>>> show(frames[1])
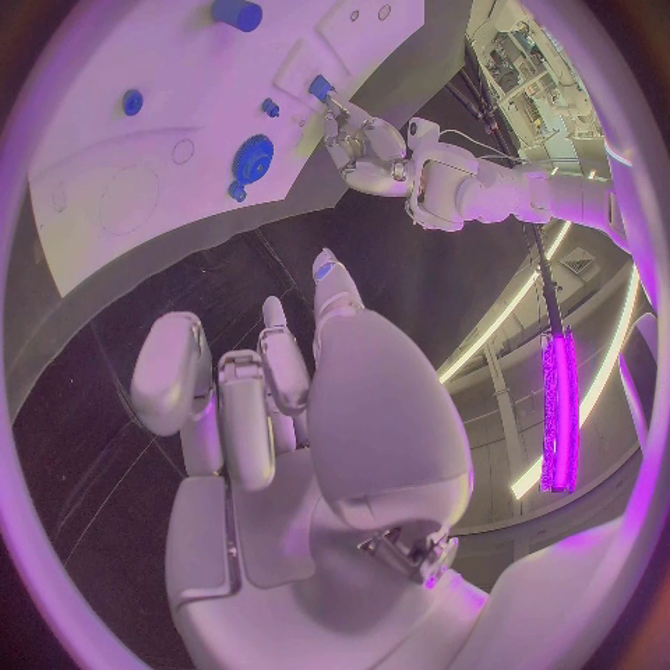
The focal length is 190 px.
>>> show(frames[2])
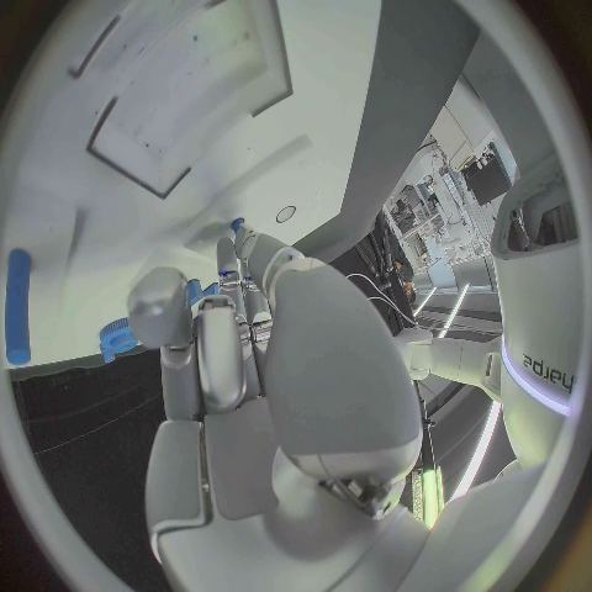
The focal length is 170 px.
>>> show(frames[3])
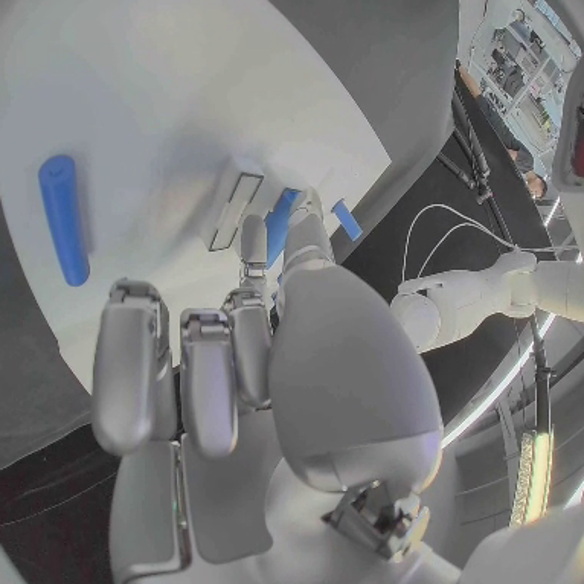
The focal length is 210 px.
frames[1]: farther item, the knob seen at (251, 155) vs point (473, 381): point (473, 381)
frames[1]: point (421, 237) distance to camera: 31 in
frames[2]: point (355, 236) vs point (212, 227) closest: point (212, 227)
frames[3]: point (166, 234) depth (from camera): 4 in
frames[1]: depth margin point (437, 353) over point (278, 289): 9 in
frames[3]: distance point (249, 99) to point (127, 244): 4 in
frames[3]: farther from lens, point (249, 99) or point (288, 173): point (288, 173)
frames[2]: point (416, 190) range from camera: 101 in
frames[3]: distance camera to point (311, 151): 6 in
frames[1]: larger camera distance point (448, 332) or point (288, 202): point (448, 332)
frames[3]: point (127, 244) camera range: 4 in
